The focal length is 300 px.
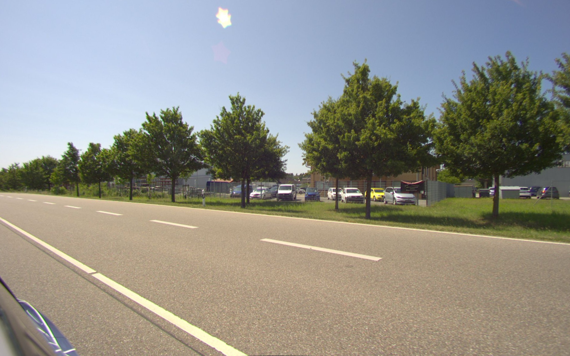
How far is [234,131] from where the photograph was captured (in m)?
21.2

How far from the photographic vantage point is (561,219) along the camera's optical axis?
1490cm

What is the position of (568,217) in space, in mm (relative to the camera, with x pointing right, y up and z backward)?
(15155, -2077, -15565)

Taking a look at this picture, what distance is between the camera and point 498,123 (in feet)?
45.6

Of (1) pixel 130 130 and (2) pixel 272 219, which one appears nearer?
(2) pixel 272 219

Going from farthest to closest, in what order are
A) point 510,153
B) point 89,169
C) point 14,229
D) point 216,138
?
point 89,169
point 216,138
point 510,153
point 14,229

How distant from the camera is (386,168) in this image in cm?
1439

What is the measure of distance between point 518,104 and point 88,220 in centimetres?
1915

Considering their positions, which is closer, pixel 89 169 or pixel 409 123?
pixel 409 123

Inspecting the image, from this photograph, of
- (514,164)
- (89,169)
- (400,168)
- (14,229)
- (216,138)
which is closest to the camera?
(14,229)

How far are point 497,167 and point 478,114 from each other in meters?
3.02

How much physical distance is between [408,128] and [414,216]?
19.0 ft

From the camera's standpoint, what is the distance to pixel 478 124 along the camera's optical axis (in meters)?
15.1

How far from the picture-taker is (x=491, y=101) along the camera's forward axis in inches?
603

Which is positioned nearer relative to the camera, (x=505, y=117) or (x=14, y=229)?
(x=14, y=229)

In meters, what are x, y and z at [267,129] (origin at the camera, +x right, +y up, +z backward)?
(-1.05, 3.75, -23.98)

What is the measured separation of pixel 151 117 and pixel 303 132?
15522 millimetres

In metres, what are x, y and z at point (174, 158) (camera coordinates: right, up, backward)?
(-9.12, 1.52, -25.37)

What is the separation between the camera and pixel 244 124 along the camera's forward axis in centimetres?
2097

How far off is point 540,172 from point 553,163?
0.66m

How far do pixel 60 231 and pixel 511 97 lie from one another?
62.7 ft

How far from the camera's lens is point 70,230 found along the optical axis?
940cm

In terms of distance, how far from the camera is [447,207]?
20.3 meters
